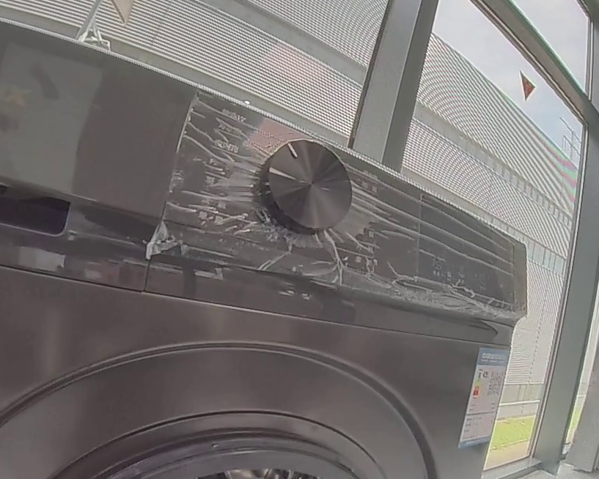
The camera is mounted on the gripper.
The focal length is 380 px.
Find the distance between the point at (74, 322) and the camera.
roughly 19.0cm
Quick one: depth of the point at (441, 173)?
roughly 117.0cm
depth of the point at (341, 418)
roughly 27.0cm
Is the point at (437, 124) more remote from the camera than the point at (69, 354)?
yes
